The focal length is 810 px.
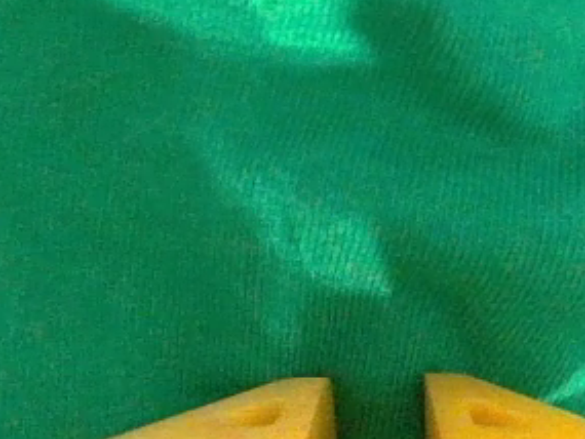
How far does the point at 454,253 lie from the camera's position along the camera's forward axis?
85 millimetres

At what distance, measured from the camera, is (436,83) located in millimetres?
84

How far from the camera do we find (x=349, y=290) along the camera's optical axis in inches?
3.41

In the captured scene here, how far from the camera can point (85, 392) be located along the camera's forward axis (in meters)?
0.091

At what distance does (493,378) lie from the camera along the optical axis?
89mm

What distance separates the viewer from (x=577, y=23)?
84mm

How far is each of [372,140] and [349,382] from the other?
0.026 metres

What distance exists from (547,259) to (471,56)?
0.023m

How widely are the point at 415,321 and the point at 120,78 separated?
41 millimetres

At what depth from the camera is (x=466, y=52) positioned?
3.23 inches

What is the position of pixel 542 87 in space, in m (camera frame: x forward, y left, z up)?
(0.084, -0.027, 0.014)

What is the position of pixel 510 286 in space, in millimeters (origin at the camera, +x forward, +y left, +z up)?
(86, -23, -7)

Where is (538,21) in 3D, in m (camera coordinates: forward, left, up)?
(0.083, -0.026, 0.021)

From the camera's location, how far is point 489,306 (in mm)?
87

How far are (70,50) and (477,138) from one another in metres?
0.045

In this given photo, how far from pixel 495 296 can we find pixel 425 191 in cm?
1.4

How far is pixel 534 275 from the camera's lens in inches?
3.35
